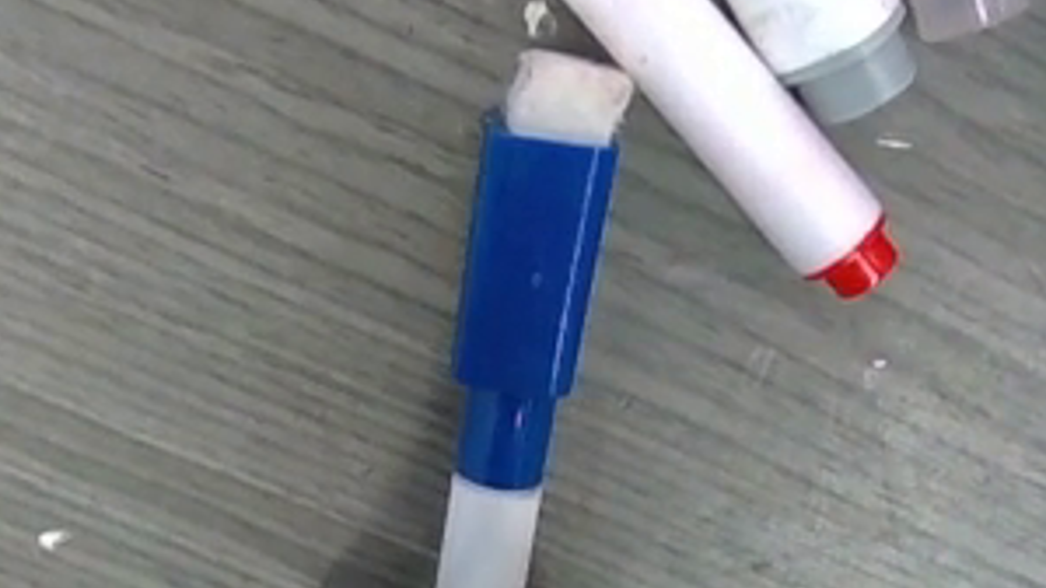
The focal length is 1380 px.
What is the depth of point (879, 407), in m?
0.142
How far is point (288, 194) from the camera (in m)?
0.134
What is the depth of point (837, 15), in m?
0.118
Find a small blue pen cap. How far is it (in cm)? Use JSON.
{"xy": [540, 187], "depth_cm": 12.0}
